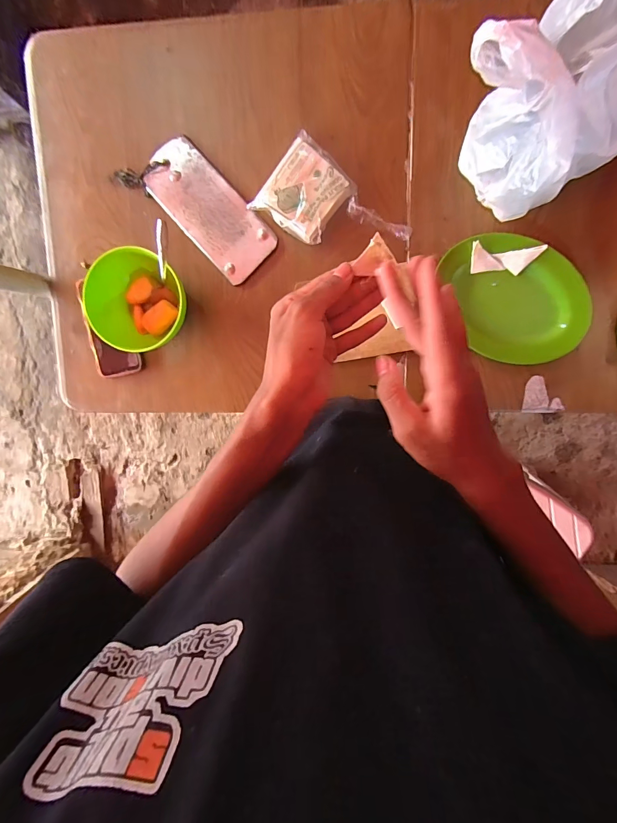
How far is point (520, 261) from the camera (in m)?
0.558
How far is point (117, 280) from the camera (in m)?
0.555
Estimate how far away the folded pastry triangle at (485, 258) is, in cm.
56.6
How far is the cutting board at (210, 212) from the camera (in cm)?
60.3
